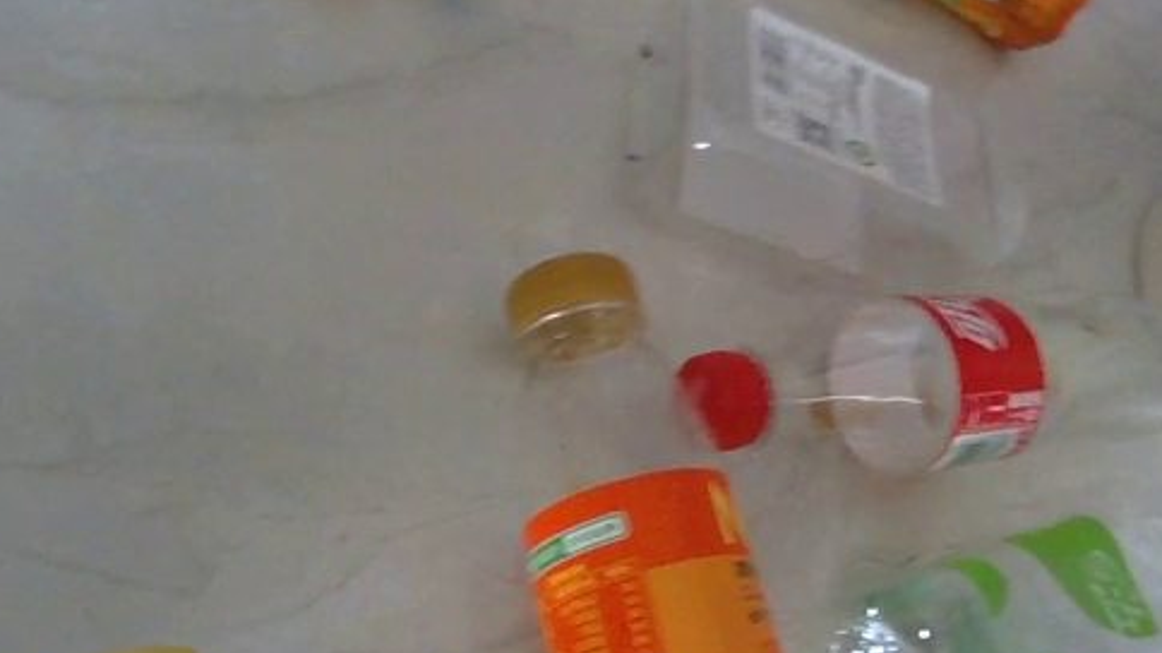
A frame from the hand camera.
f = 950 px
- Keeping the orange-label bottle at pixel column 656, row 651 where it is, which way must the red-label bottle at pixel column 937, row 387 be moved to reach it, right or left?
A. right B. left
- B.
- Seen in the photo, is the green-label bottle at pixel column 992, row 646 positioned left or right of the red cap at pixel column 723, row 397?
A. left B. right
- B.
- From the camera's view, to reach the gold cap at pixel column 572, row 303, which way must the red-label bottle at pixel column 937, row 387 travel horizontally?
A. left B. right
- A.
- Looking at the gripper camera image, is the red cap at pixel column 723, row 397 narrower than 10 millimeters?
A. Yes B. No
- B.
